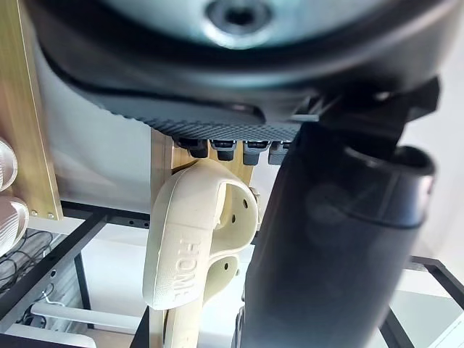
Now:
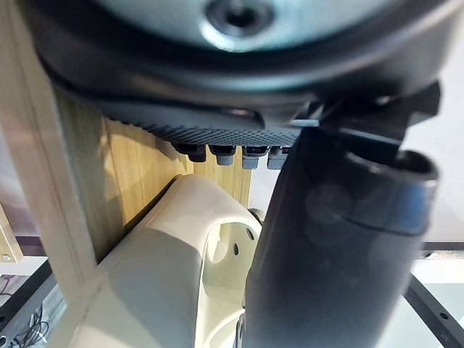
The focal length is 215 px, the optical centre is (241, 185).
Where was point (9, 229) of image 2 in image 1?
[57, 193]
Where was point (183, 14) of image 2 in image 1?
moved
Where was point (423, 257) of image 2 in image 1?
hidden
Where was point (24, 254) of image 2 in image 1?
[64, 215]
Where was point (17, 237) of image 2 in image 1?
[61, 201]
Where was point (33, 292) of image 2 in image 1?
[76, 243]
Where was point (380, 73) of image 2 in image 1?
on the gripper
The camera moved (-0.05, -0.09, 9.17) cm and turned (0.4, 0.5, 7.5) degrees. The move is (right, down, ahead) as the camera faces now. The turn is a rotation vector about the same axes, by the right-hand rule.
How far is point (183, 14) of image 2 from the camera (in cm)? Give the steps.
Same point in image 1: it moved, so can't triangulate
Depth ≈ 4.0 cm
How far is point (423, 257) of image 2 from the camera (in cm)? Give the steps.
Same point in image 1: hidden, so can't triangulate
Depth ≈ 43.5 cm
